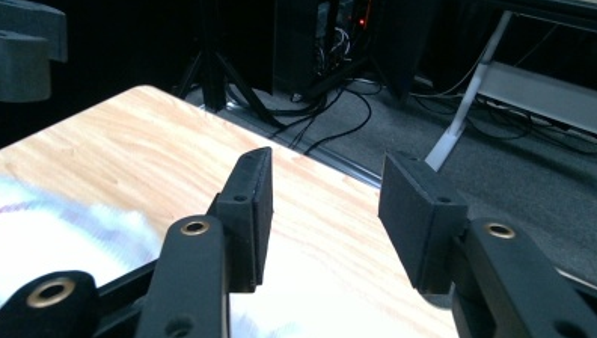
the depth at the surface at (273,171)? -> Approx. 42.9 centimeters
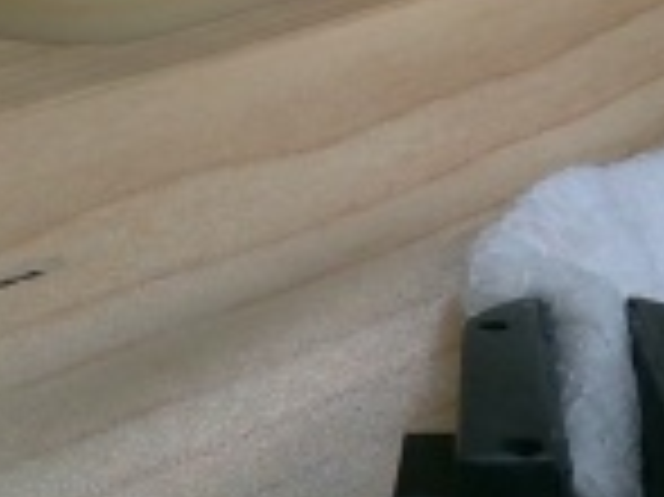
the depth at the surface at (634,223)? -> Approx. 12.2 centimeters
